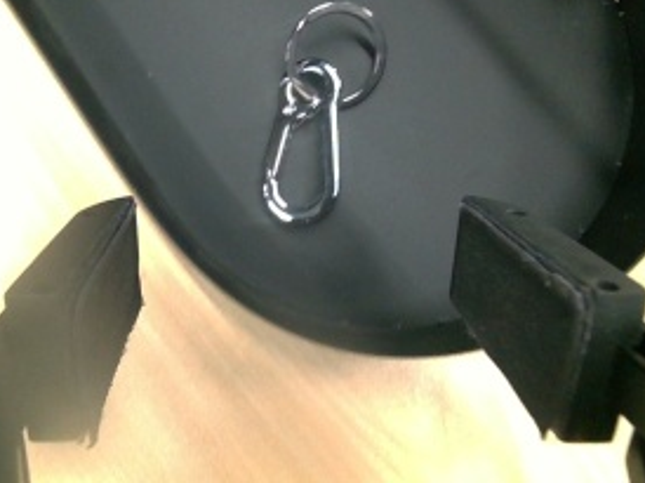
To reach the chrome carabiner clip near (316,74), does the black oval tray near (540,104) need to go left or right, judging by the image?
Left

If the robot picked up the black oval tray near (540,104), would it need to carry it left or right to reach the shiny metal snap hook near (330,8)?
Left

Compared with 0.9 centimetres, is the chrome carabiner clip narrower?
No

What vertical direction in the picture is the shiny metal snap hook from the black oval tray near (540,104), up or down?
Up

